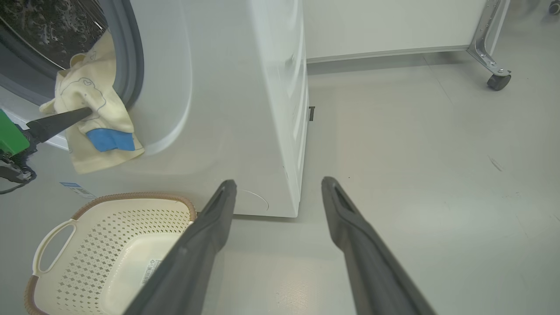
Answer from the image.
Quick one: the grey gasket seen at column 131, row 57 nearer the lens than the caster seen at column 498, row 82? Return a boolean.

true

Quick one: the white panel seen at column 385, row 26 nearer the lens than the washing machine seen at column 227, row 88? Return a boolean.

false

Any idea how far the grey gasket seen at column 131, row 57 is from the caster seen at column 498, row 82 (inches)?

Straight line: 37.7 in.

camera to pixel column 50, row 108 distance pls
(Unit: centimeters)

32.6 cm from the camera.

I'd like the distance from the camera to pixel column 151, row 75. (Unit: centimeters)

Roughly 26.7 cm.

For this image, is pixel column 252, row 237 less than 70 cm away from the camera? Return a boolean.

true

